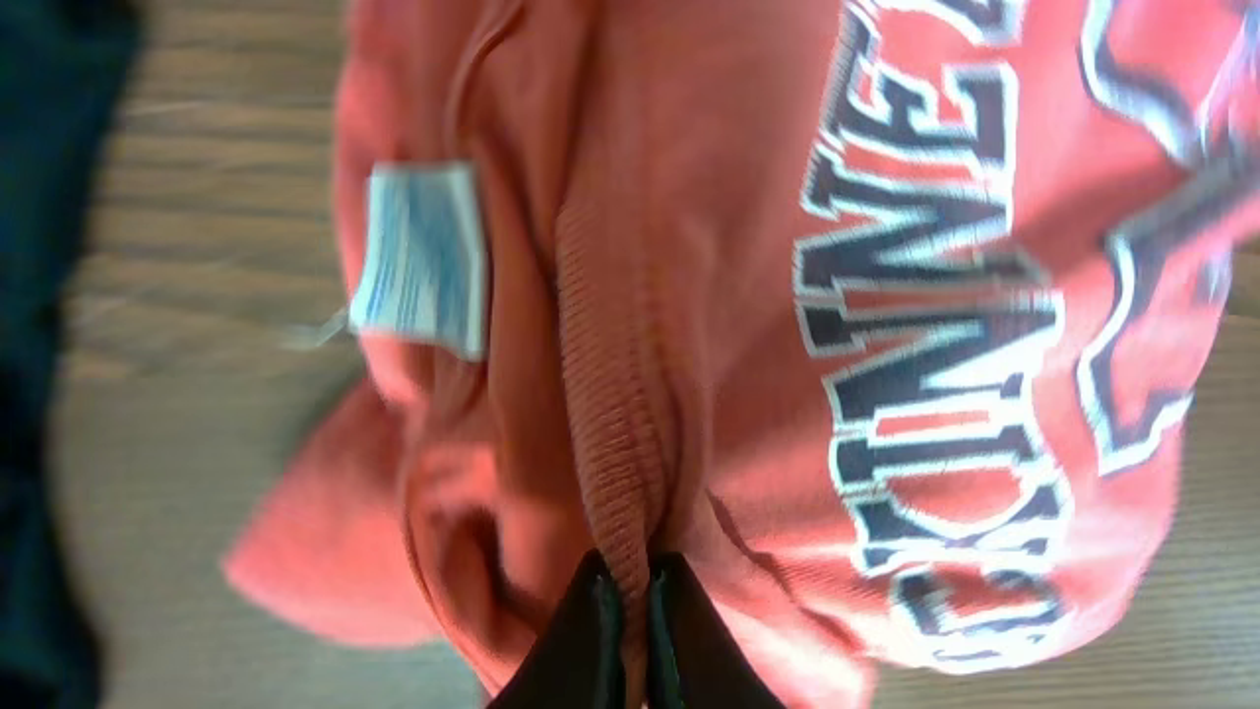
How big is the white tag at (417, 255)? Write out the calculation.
Real span ≈ 4.2 cm
Opposite edges: (417, 168), (417, 339)
Span in pixels = 339 - 168 = 171 px
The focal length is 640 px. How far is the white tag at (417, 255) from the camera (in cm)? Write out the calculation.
Distance = focal length × real span / span in pixels = 640 × 4.2 / 171 = 15.7 cm
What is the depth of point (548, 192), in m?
0.15
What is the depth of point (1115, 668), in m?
0.23
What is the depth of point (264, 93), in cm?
16.5
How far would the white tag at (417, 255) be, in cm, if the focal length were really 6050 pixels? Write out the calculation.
Distance = focal length × real span / span in pixels = 6050 × 4.2 / 171 = 148.6 cm
